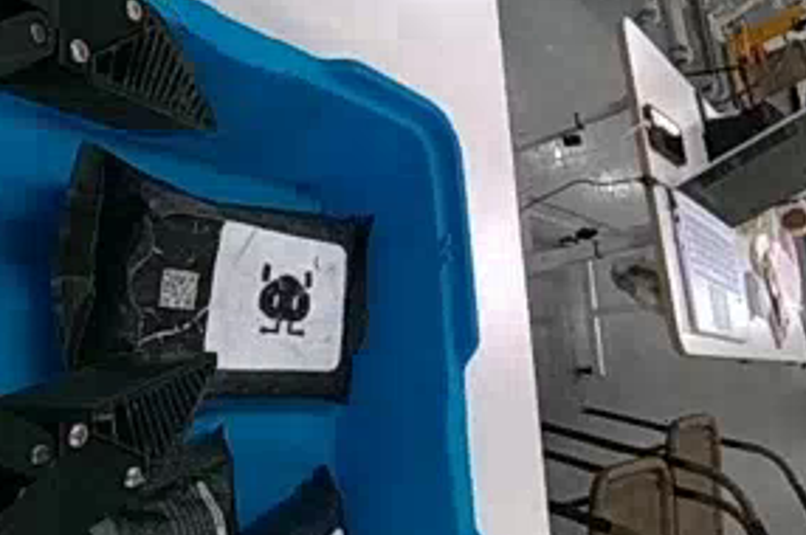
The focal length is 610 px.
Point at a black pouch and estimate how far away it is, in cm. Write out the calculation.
Location: (232, 280)
Edges: (60, 251), (364, 312)
Apparent span = sqrt((364 - 60)^2 + (312 - 251)^2) = 310 px
True span ≈ 13.4 cm
Depth = focal length * true span / apparent span = 610 * 13.4 / 310 = 26.4 cm
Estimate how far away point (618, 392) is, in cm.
238.1
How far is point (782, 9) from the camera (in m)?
5.221
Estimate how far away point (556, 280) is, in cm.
217.8
